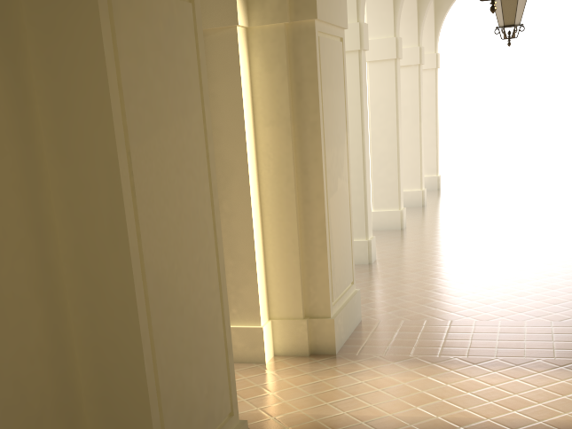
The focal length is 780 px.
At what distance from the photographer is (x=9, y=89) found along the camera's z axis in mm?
4131

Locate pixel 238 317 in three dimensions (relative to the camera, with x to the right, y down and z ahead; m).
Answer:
(-0.54, 1.15, 8.69)

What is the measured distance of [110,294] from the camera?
441 cm

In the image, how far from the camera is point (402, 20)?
20.7 meters

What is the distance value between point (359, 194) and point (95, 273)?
9.73 meters

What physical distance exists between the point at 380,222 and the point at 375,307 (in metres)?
6.97

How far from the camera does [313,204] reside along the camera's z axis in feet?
28.5

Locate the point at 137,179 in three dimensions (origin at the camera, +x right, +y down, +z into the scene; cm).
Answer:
(-84, -19, 446)

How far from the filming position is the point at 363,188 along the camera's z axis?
1380 centimetres

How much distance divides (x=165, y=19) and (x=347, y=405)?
393 cm

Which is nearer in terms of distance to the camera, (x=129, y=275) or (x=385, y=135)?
(x=129, y=275)

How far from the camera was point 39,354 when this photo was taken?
4.18 m

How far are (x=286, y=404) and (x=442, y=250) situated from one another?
26.4 feet

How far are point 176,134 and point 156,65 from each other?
0.44 metres

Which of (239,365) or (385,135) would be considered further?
(385,135)

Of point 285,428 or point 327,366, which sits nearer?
point 285,428

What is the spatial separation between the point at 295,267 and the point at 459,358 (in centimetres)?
205

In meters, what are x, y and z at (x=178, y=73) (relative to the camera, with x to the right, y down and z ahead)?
(-0.68, -0.87, 5.09)

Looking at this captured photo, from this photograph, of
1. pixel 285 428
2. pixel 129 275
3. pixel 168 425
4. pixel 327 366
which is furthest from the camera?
pixel 327 366

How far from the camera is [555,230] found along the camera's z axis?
16003 mm

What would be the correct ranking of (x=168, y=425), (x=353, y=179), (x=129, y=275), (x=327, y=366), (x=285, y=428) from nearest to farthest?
1. (x=129, y=275)
2. (x=168, y=425)
3. (x=285, y=428)
4. (x=327, y=366)
5. (x=353, y=179)

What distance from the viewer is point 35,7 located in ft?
14.0

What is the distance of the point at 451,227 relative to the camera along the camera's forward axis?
17344 mm
